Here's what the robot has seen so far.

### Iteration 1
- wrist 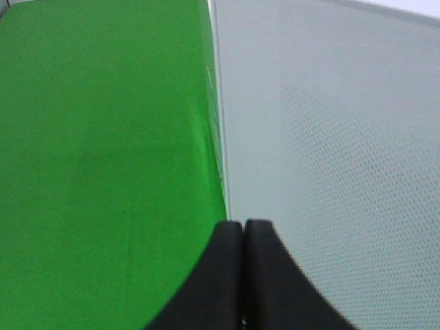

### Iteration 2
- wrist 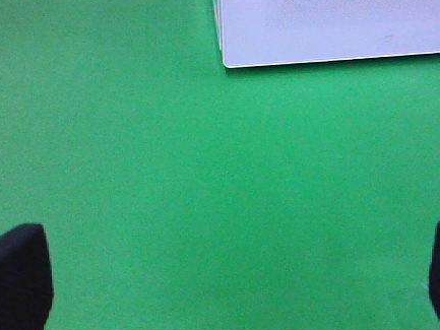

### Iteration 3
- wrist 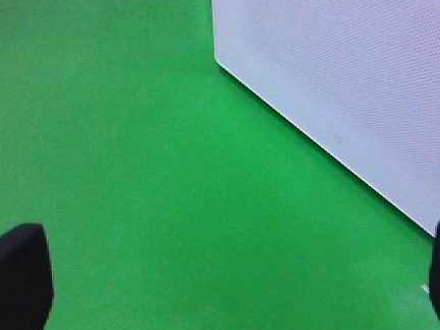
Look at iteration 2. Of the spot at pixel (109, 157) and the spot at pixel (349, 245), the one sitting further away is the spot at pixel (109, 157).
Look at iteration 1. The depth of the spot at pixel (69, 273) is 40.9cm.
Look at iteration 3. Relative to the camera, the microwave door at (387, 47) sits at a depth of 33.2cm.
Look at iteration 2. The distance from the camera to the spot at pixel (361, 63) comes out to 55.1cm.
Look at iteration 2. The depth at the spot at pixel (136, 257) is 41.9cm.
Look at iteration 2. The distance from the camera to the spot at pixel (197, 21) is 61.1cm.
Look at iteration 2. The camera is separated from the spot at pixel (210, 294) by 39.6cm.
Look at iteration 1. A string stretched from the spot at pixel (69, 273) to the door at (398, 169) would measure 30.3cm.
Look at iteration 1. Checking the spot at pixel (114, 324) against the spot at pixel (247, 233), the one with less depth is the spot at pixel (247, 233).
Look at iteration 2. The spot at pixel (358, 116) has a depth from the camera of 50.2cm.
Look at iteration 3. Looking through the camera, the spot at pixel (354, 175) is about 45.8cm away.
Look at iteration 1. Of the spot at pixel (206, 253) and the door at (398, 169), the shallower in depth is the spot at pixel (206, 253).
